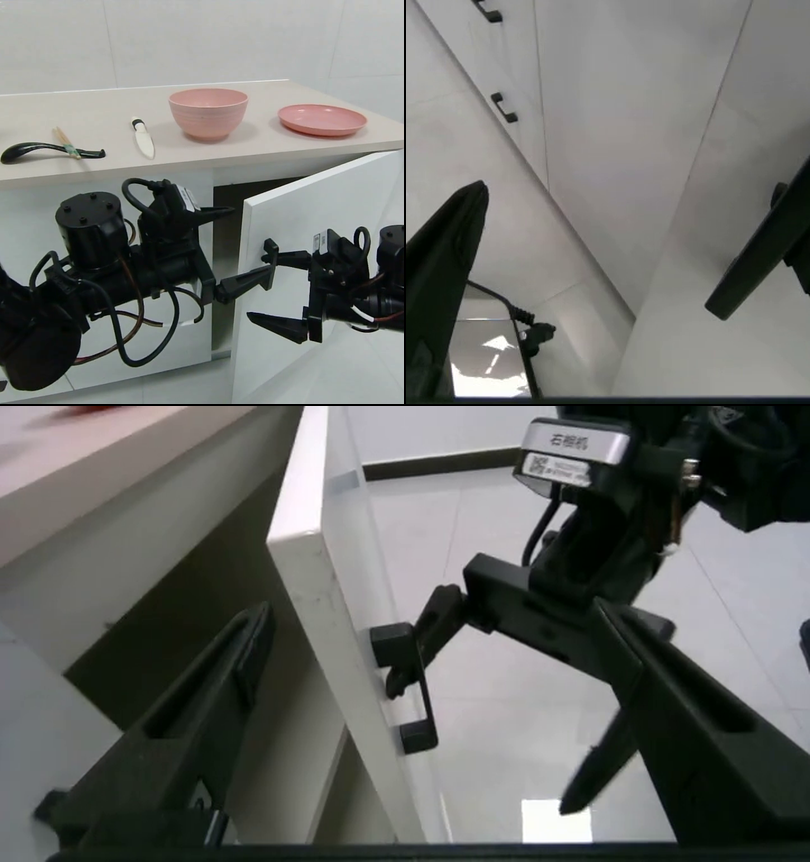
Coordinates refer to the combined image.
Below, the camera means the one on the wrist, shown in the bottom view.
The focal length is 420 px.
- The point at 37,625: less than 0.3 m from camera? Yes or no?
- Yes.
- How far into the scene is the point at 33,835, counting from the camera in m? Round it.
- Approximately 0.17 m.
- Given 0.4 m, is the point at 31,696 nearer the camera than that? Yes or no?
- Yes.
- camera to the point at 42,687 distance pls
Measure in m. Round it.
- Approximately 0.17 m.
